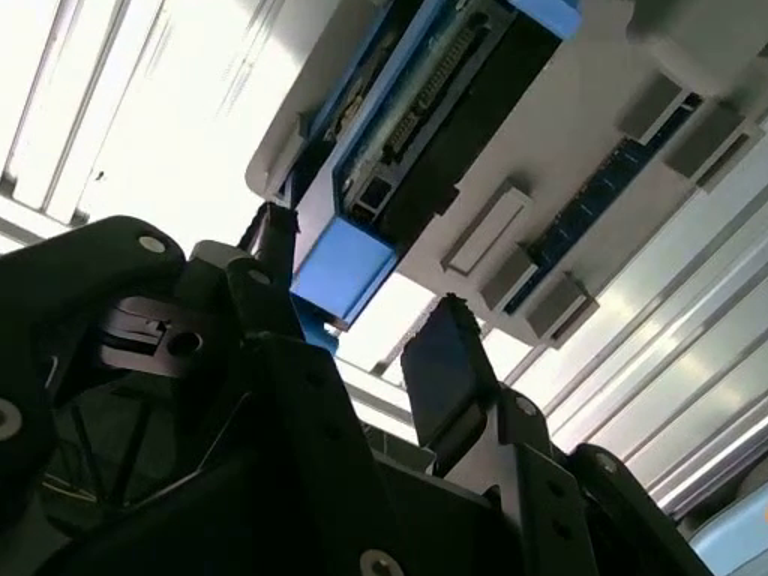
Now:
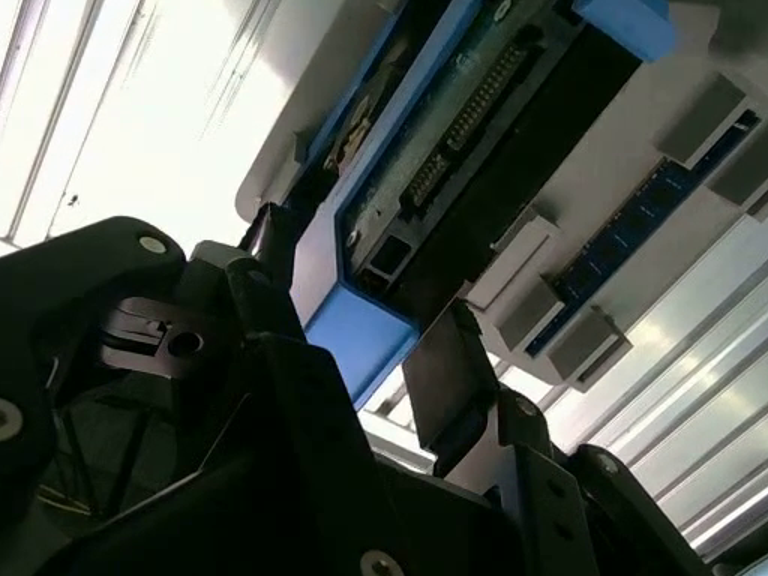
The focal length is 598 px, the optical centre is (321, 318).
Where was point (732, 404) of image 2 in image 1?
[692, 368]
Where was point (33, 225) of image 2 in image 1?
[64, 198]
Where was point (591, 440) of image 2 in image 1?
[568, 400]
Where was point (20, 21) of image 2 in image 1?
[57, 16]
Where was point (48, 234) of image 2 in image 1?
[76, 208]
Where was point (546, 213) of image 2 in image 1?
[520, 186]
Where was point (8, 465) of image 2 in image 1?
on the gripper
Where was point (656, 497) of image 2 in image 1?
[629, 454]
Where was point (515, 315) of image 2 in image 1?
[495, 279]
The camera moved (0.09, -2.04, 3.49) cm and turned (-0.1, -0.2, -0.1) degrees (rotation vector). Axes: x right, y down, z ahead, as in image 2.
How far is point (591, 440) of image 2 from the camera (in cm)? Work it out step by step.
Same point in image 1: (568, 400)
Lens distortion: small
Corrected for the turn = (568, 400) rotated by (0.1, 0.2, 0.1) degrees = (570, 399)
Disparity in y = 399 - 440 = -41 px
Pixels from centre = 399 - 318 = 81 px
Depth = (focal length · move down - pixels from centre · move ahead) / disparity = (598 · (-2.04) - 81 · 3.49) / (-41) = (-1219.92 - 282.69) / (-41) = -1502.61 / (-41) = 36.6 cm
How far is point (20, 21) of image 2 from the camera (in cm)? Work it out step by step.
Same point in image 1: (57, 16)
Lens distortion: small
Corrected for the turn = (57, 16) rotated by (0.1, 0.2, 0.1) degrees = (60, 15)
Disparity in x = 60 - 20 = 40 px
Pixels from centre = 60 - 321 = -261 px
Depth = (focal length · move right - pixels from centre · move ahead) / disparity = (598 · 0.09 - (-261) · 3.49) / 40 = (53.82 - (-910.89)) / 40 = 964.71 / 40 = 24.1 cm
